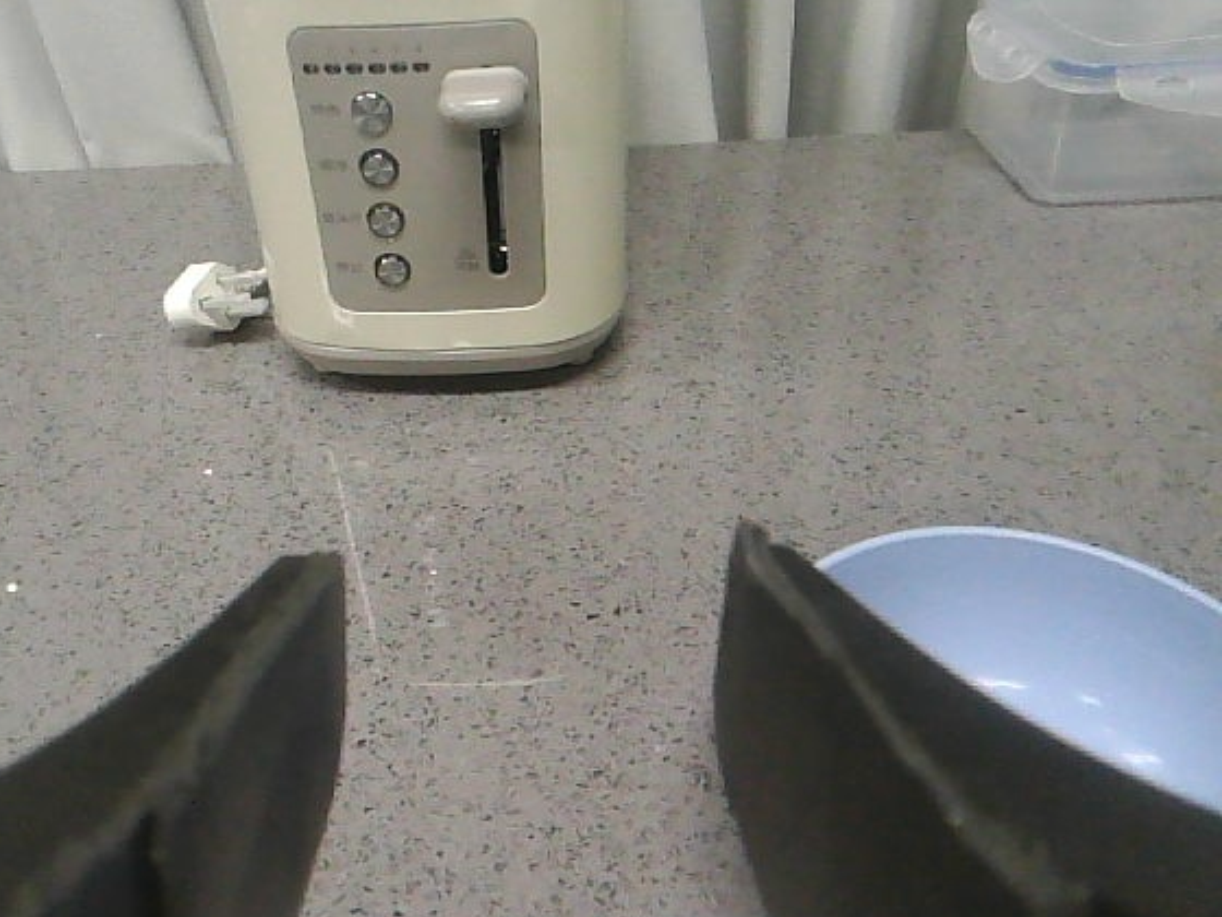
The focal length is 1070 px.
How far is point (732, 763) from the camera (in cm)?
11.1
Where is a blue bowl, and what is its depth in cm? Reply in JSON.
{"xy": [1050, 634], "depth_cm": 28.5}
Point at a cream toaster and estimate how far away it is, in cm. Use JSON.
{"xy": [413, 132], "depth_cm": 36.8}
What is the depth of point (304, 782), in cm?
9.9
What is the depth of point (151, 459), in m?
0.416
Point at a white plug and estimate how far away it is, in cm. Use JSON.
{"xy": [212, 293], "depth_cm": 46.7}
